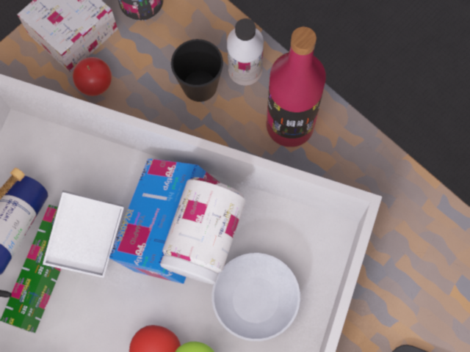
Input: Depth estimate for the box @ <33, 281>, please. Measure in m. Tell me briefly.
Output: Approximately 1.16m.
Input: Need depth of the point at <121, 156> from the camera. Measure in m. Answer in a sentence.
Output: I'd say 1.27m.
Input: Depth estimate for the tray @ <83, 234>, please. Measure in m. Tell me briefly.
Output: Looks like 1.17m.
